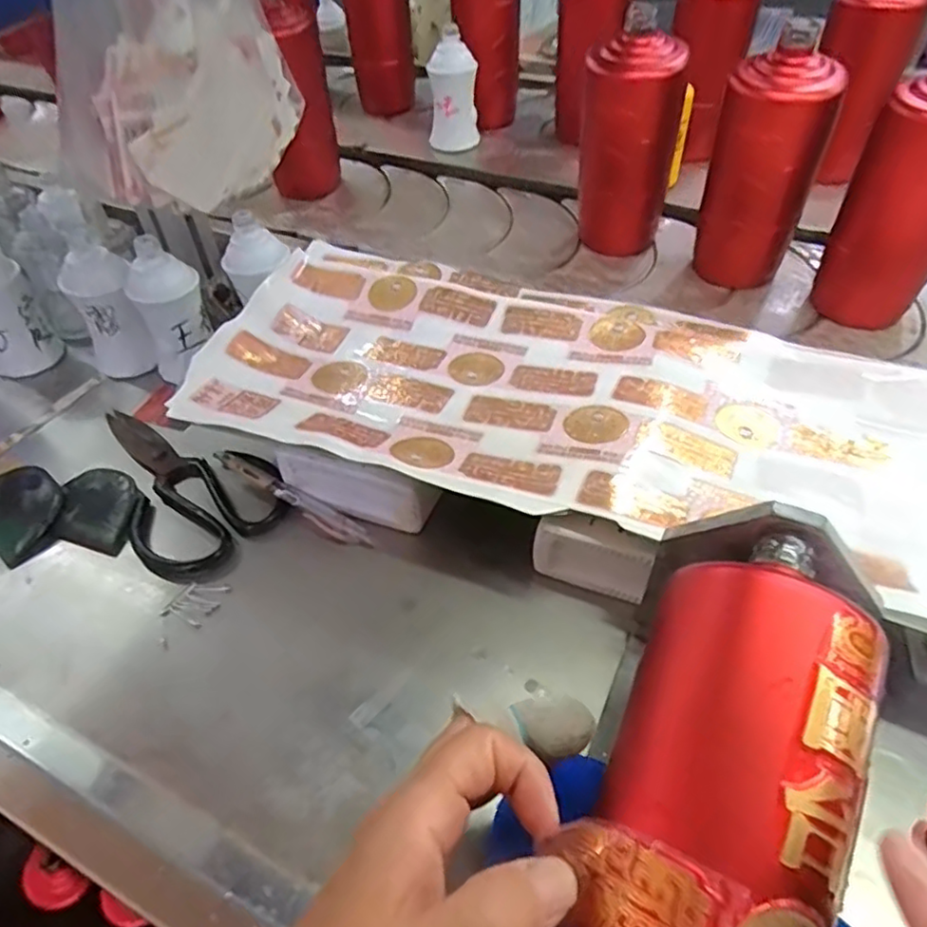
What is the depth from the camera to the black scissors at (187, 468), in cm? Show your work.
Opposite edges: (106, 413), (285, 516)
Actual span across the line of sight ≈ 15.4 cm
Apparent span = √((285 - 106)² + (516 - 413)²) = 207 px
Focal length ≈ 650 px
Depth = focal length · actual span / apparent span = 650 · 15.4 / 207 = 48.4 cm
